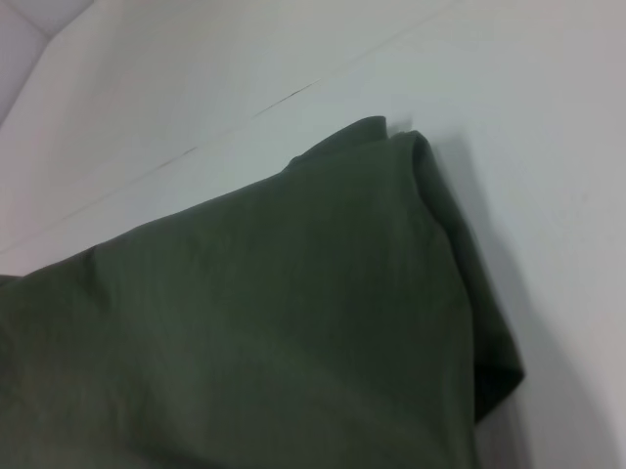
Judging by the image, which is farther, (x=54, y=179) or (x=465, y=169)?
(x=54, y=179)

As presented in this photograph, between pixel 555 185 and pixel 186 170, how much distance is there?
1.016ft

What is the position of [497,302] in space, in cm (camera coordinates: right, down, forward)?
(7.3, 2.6, 24.2)

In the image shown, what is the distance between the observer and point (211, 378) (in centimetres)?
30.0

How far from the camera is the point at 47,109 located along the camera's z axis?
908 millimetres

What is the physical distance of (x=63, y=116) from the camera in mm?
825

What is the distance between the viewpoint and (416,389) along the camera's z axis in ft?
0.73

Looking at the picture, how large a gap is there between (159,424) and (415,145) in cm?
19.6

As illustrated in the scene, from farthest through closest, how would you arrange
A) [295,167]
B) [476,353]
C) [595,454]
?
[295,167] → [476,353] → [595,454]

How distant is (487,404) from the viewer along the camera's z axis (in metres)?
0.22

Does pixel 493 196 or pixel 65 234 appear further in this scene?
pixel 65 234

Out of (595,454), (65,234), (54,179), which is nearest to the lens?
(595,454)

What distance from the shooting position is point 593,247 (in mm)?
229

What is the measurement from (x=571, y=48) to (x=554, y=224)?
10.2 centimetres

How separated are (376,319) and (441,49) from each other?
0.613 ft

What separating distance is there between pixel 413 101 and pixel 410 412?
0.19 metres

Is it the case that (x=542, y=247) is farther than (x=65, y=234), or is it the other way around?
(x=65, y=234)

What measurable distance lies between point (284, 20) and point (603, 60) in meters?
0.31

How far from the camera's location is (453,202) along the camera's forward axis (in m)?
0.28

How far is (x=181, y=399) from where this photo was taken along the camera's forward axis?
30.8cm

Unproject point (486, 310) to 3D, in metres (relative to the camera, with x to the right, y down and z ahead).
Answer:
(0.068, 0.029, 0.241)

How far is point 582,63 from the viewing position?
0.28m

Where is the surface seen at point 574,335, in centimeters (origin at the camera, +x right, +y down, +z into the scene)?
(9.2, 3.5, 21.6)
